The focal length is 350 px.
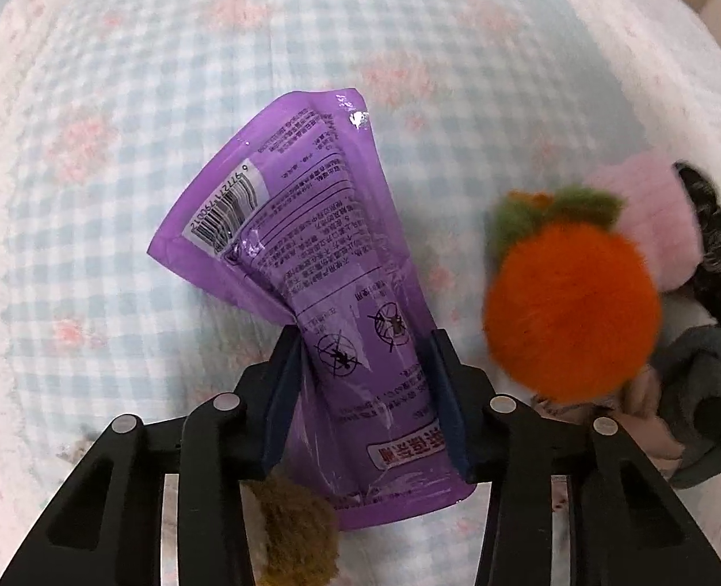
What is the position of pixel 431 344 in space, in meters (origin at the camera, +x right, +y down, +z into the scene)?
(0.021, 0.016, 0.104)

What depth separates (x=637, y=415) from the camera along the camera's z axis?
0.11m

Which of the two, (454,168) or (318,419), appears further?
(454,168)

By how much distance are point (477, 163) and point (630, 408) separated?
12.8 centimetres

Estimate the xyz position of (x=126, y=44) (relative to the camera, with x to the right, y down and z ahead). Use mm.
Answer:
(-136, -137, 131)

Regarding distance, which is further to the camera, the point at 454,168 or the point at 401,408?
the point at 454,168

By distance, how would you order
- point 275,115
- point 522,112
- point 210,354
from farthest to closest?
1. point 522,112
2. point 210,354
3. point 275,115

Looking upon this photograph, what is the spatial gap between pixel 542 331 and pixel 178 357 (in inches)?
5.07

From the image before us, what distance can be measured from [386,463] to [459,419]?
0.04 meters

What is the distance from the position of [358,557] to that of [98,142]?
21.8 cm

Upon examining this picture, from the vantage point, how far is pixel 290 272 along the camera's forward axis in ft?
0.35

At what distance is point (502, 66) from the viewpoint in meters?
0.15

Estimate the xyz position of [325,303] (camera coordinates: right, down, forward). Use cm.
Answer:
(-1.0, 0.3, 10.4)

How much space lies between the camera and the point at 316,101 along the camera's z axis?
9.8cm

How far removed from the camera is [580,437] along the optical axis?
6.9cm

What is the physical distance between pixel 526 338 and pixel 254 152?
0.352ft

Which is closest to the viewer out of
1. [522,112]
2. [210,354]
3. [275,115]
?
[275,115]

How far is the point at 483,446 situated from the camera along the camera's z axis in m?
0.07

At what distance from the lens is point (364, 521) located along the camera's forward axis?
102 mm

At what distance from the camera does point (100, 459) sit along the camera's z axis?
57 millimetres

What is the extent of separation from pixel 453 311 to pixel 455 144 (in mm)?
71

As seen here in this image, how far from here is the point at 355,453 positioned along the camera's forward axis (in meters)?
0.10

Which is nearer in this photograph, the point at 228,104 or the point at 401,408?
the point at 401,408
